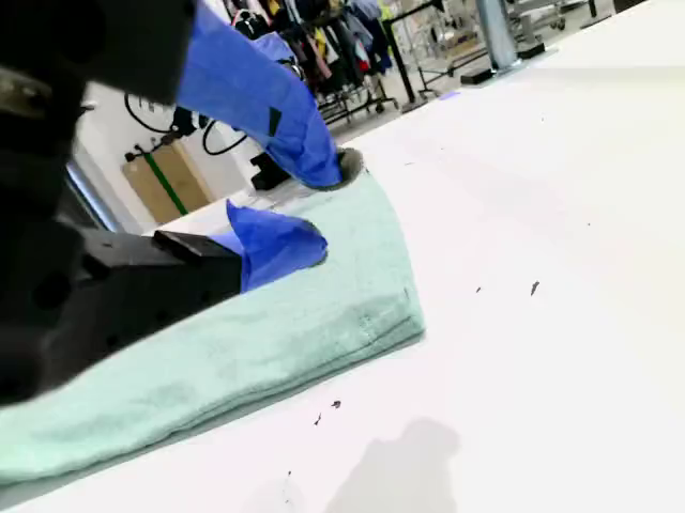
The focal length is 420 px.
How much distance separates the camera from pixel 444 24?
3.46 metres

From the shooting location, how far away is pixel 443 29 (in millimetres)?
3473

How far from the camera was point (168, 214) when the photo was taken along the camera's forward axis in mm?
3195

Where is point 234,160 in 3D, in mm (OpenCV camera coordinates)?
(-816, -749, 3102)

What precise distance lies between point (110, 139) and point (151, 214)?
0.59 metres

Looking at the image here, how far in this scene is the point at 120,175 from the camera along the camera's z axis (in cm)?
309.8

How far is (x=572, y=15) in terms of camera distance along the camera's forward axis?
123.83 inches

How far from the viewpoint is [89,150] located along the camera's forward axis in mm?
3022

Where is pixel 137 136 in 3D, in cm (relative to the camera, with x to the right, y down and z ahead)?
(-149.2, -90.5, 300.1)

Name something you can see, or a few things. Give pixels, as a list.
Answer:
- shirt [267,342]

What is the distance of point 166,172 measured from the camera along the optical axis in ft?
10.13

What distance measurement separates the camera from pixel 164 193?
10.303 ft
